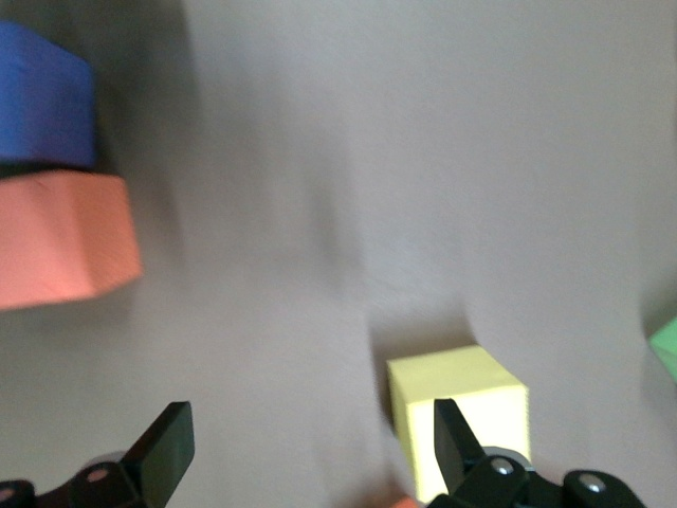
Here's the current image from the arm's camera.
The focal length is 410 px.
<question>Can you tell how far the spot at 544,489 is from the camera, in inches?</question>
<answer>The spot at 544,489 sits about 4.0 in away.</answer>
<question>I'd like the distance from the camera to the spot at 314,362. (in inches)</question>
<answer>Estimated at 10.6 in.</answer>
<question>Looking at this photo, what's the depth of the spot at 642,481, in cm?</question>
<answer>Close to 29.9 cm.</answer>
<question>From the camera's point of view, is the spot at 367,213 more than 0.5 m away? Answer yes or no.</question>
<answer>no</answer>
